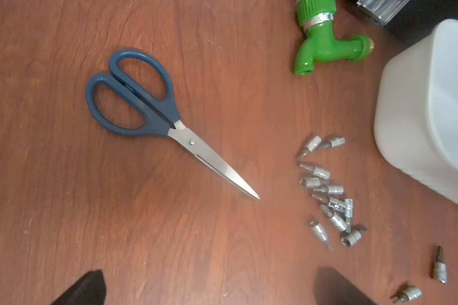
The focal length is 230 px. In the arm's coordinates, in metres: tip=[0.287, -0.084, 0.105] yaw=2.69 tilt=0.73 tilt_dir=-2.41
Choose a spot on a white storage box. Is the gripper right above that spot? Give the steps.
White storage box: pixel (456, 112)
Spot straight below the gripper: (175, 237)
Error right in the image ≈ 0.405 m
Error up in the image ≈ 0.139 m
Image right, in the arm's axes = (cos(yaw), sin(yaw)) = (cos(2.69), sin(2.69)) = (-0.900, 0.436)
Image up, in the arm's axes = (-sin(yaw), cos(yaw)) = (-0.436, -0.900)
Move = error right * image right + error up * image up = 0.405 * (-0.900, 0.436) + 0.139 * (-0.436, -0.900) = (-0.425, 0.051) m
Goal = tip + move = (0.287, -0.084) + (-0.425, 0.051) = (-0.138, -0.033) m
Length of the move = sqrt((-0.425)^2 + 0.051^2) = 0.428 m
Lined up (within 0.02 m)? 0.428 >= 0.02, so no
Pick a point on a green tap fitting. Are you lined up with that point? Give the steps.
Green tap fitting: pixel (322, 48)
Spot straight below the gripper: (175, 237)
Error right in the image ≈ 0.146 m
Error up in the image ≈ 0.171 m
Image right, in the arm's axes = (cos(yaw), sin(yaw)) = (cos(2.69), sin(2.69)) = (-0.900, 0.436)
Image up, in the arm's axes = (-sin(yaw), cos(yaw)) = (-0.436, -0.900)
Move = error right * image right + error up * image up = 0.146 * (-0.900, 0.436) + 0.171 * (-0.436, -0.900) = (-0.206, -0.090) m
Goal = tip + move = (0.287, -0.084) + (-0.206, -0.090) = (0.081, -0.174) m
Length of the move = sqrt((-0.206)^2 + (-0.090)^2) = 0.225 m
Lined up (within 0.02 m)? 0.225 >= 0.02, so no
